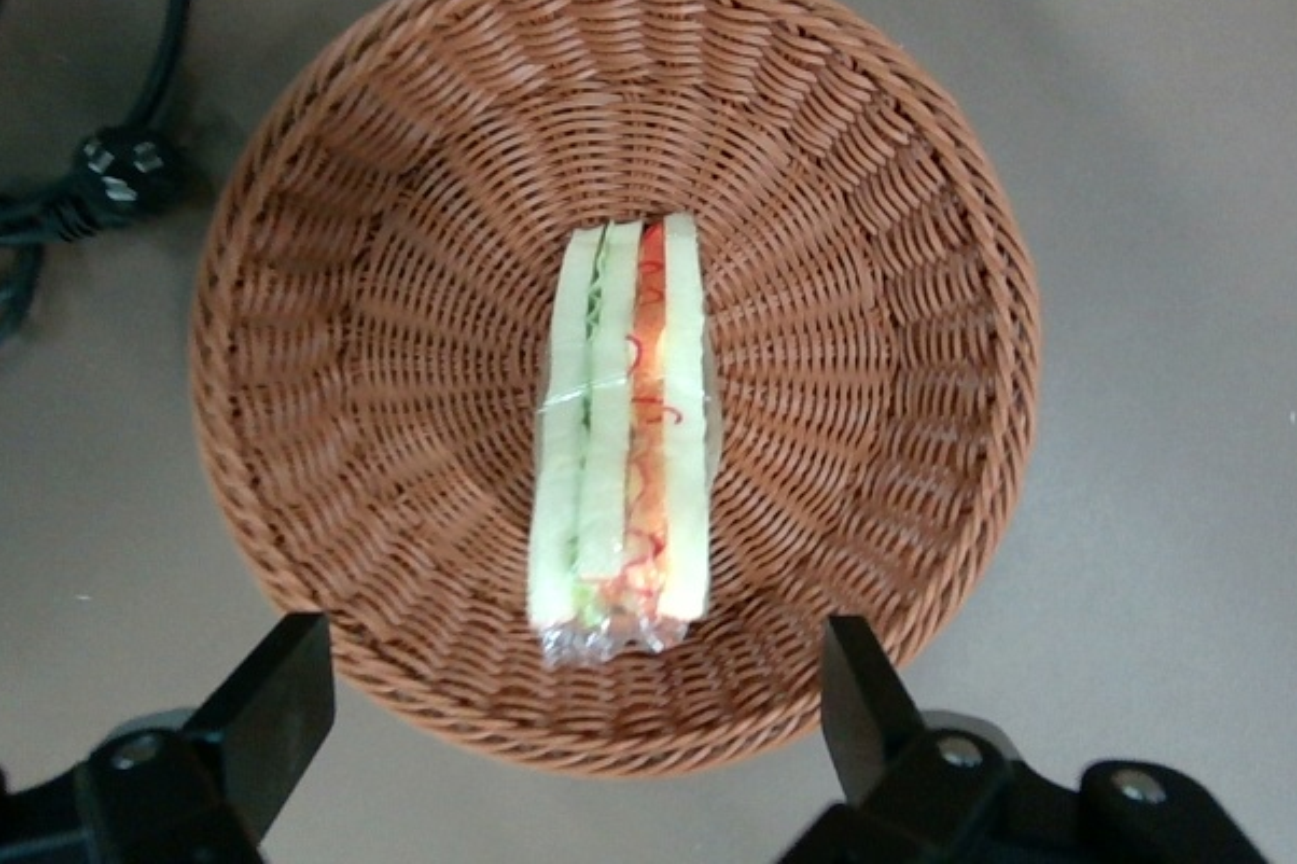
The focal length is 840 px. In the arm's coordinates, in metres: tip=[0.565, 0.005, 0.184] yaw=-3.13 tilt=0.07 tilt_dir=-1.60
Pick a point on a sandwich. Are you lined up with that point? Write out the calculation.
Sandwich: at (623, 457)
Where the gripper would land: (599, 525)
Gap right in the image ≈ 0.006 m
Gap up in the image ≈ 0.015 m
Image right, in the arm's axes = (cos(yaw), sin(yaw)) = (cos(-3.13), sin(-3.13)) = (-1.000, -0.012)
Image up, in the arm's axes = (-sin(yaw), cos(yaw)) = (0.012, -1.000)
Move = gap right × image right + gap up × image up = 0.006 × (-1.000, -0.012) + 0.015 × (0.012, -1.000) = (-0.006, -0.015) m
Target = tip + move = (0.565, 0.005) + (-0.006, -0.015) = (0.559, -0.010) m
Distance to move = √((-0.006)² + (-0.015)²) = 0.016 m
Lined up (within 0.02 m)? 0.016 < 0.02, so yes
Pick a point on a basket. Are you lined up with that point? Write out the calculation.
Basket: at (337, 261)
Where the gripper would land: (599, 525)
Gap right in the image ≈ -0.103 m
Gap up in the image ≈ 0.075 m
Image right, in the arm's axes = (cos(yaw), sin(yaw)) = (cos(-3.13), sin(-3.13)) = (-1.000, -0.012)
Image up, in the arm's axes = (-sin(yaw), cos(yaw)) = (0.012, -1.000)
Move = gap right × image right + gap up × image up = -0.103 × (-1.000, -0.012) + 0.075 × (0.012, -1.000) = (0.104, -0.074) m
Target = tip + move = (0.565, 0.005) + (0.104, -0.074) = (0.669, -0.069) m
Distance to move = √(0.104² + (-0.074)²) = 0.128 m
Lined up (within 0.02 m)? 0.128 ≥ 0.02, so no
